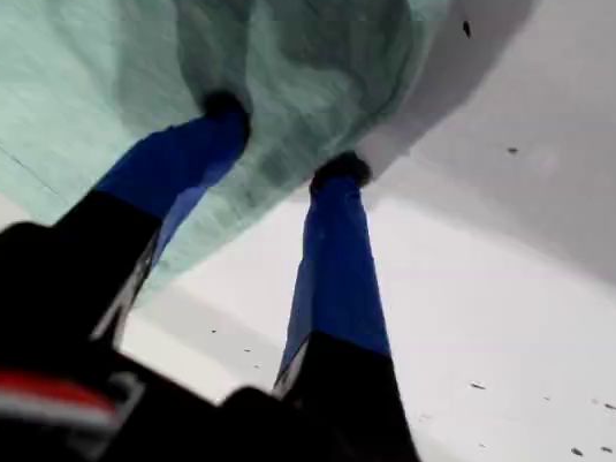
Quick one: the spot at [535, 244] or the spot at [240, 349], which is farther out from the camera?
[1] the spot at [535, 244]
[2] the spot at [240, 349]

2

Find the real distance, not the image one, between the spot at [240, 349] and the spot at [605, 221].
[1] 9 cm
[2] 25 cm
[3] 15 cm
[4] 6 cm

3

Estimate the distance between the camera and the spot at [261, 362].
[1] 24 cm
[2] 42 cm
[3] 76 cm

1

